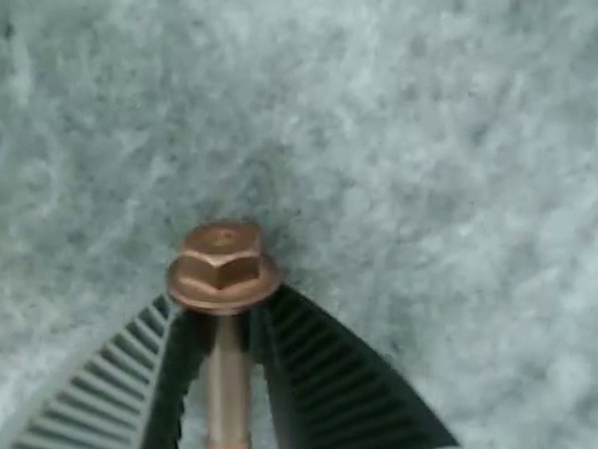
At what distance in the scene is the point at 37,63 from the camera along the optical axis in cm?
10.5

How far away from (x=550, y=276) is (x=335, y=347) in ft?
0.151

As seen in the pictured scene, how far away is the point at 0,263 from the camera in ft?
0.394

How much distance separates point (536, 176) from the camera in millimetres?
111

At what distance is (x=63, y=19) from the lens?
10.2cm

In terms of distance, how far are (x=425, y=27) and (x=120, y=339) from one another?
0.074 m

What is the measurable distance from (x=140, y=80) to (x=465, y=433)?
0.100 metres

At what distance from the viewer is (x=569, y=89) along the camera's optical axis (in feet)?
0.344

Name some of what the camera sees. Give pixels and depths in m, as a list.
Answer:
- bolt [226,359]: 0.118 m
- carpet [448,102]: 0.106 m

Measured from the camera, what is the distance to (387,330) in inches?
4.88

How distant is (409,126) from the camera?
10.8 cm

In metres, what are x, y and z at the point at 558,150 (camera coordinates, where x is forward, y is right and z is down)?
(0.109, 0.046, -0.013)

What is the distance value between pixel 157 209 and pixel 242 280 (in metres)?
0.023

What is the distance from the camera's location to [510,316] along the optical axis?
122 mm

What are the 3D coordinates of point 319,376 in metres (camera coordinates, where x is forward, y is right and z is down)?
(0.097, 0.003, 0.025)
